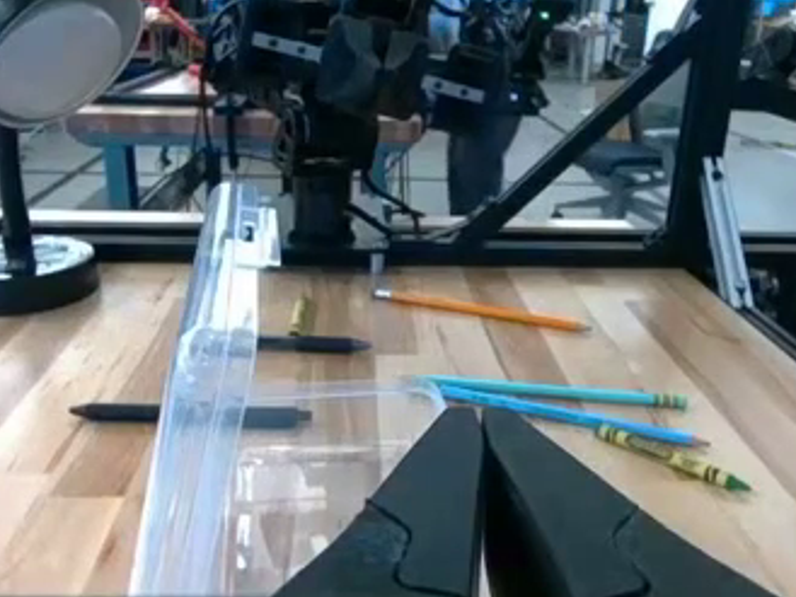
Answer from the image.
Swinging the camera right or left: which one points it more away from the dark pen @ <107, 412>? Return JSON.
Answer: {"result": "right"}
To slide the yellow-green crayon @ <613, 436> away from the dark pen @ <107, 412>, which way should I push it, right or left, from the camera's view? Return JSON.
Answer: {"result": "right"}
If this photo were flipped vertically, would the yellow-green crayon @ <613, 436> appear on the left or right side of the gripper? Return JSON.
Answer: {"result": "right"}
